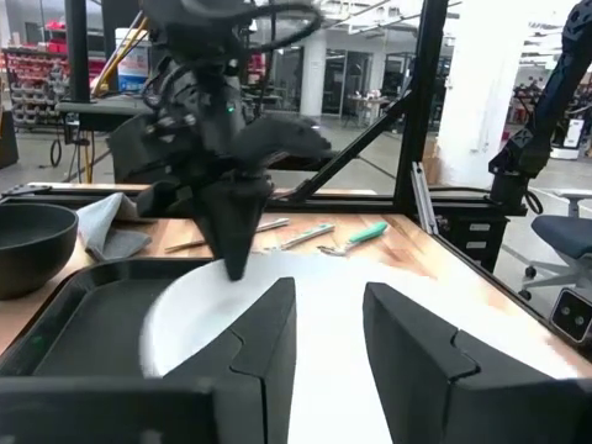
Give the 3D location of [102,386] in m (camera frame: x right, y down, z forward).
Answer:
(-0.017, 0.015, 0.035)

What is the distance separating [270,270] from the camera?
0.332 m

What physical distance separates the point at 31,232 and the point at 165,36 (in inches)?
13.23

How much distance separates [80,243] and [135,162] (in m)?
0.339

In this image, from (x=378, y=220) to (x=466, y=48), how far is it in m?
3.730

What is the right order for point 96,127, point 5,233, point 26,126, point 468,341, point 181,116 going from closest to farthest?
point 468,341
point 181,116
point 5,233
point 96,127
point 26,126

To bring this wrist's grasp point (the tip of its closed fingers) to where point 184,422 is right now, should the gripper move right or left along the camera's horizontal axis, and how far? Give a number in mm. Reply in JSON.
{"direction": "left", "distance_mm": 20}

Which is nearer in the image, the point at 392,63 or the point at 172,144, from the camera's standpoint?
the point at 172,144

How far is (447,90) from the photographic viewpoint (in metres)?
3.962

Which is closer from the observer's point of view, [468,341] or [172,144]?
[468,341]

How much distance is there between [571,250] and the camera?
2128mm

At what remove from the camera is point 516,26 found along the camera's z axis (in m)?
3.573

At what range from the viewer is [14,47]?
4297 millimetres

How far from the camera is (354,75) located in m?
4.738

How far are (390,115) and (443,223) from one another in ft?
0.844

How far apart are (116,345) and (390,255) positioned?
403 millimetres

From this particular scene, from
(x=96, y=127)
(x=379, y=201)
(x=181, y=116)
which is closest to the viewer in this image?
(x=181, y=116)

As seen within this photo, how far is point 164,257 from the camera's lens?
0.553 meters

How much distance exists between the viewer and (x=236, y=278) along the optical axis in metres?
0.315

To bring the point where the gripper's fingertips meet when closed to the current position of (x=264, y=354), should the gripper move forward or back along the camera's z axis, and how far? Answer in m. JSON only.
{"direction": "back", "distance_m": 0.044}

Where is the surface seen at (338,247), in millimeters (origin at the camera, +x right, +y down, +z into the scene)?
(67, 40, 637)

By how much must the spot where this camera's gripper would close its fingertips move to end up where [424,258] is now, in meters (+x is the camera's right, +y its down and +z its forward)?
(0.189, 0.036, 0.506)

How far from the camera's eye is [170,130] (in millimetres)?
281

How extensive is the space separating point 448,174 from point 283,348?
4.286 meters

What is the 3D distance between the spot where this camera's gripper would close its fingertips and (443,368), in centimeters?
5.0

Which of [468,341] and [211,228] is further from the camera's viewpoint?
[211,228]

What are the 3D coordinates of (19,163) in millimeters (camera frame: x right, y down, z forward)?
(-2685, -568, 3830)
